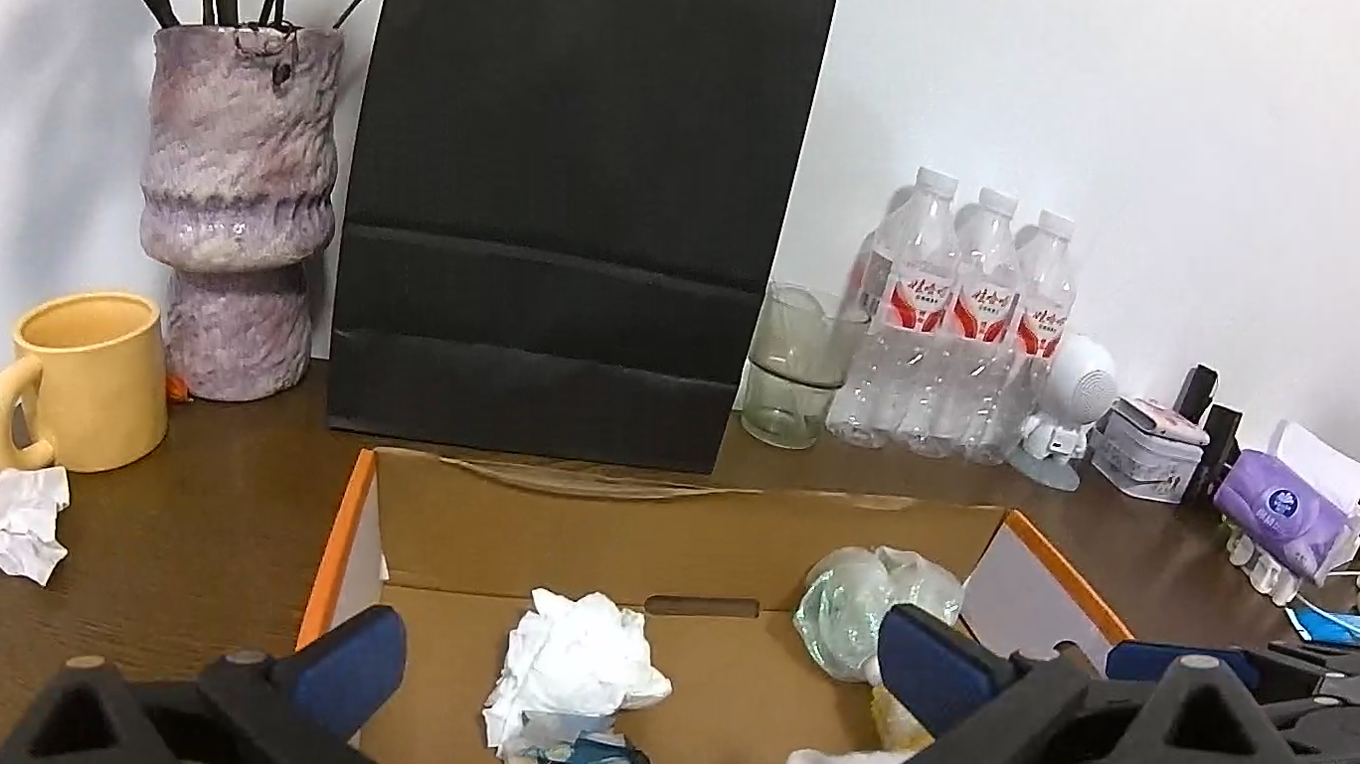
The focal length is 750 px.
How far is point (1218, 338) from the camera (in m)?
0.643
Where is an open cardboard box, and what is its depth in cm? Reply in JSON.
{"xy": [548, 529], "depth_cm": 32.3}
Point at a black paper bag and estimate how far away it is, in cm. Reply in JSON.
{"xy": [568, 201], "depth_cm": 40.7}
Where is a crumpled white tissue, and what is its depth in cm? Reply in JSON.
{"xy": [578, 658], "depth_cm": 27.2}
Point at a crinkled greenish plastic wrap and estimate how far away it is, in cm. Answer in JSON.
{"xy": [846, 608], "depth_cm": 31.8}
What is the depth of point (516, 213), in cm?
40.5
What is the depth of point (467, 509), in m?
0.312
